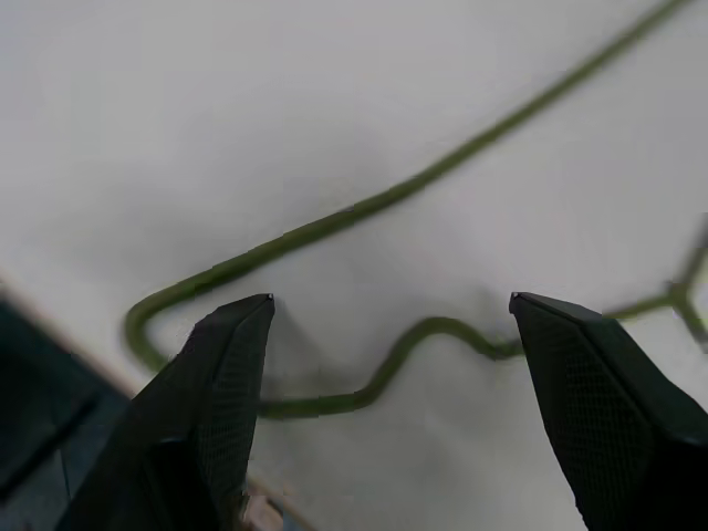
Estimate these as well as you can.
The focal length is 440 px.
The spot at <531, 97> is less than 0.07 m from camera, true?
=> no
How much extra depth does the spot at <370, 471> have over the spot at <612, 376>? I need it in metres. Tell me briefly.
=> That's about 0.044 m.
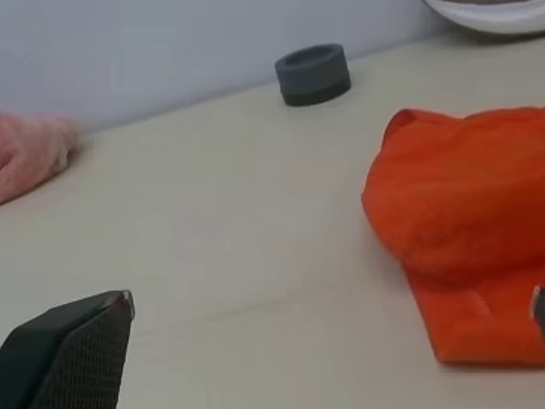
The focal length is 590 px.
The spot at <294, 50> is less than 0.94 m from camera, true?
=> yes
